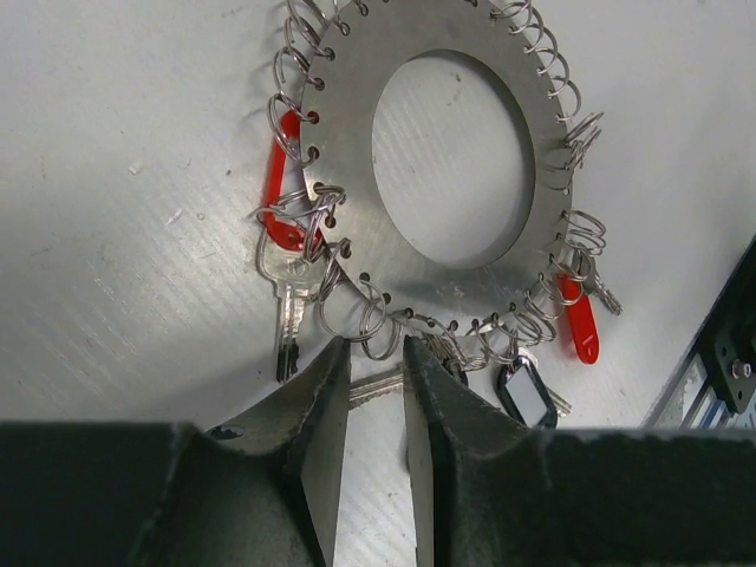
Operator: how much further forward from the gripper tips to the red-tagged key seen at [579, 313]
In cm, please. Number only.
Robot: 5.3
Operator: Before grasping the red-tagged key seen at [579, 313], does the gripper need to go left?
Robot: No
